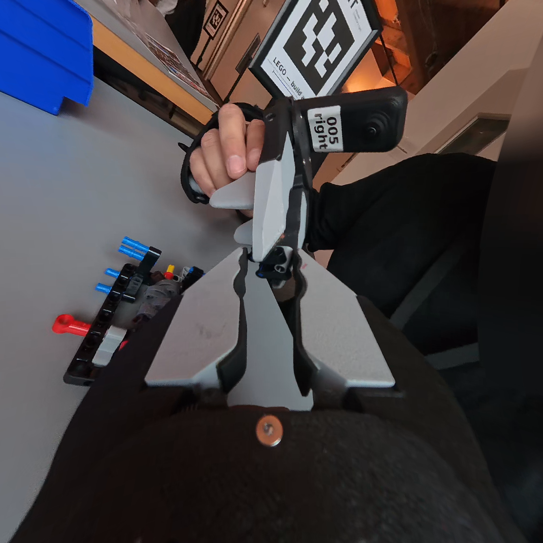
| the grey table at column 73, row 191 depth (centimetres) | 19.2 |
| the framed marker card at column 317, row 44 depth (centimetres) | 57.6 |
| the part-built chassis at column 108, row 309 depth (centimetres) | 14.4 |
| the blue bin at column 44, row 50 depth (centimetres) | 19.7 |
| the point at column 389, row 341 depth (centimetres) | 7.5 |
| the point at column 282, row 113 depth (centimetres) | 15.8 |
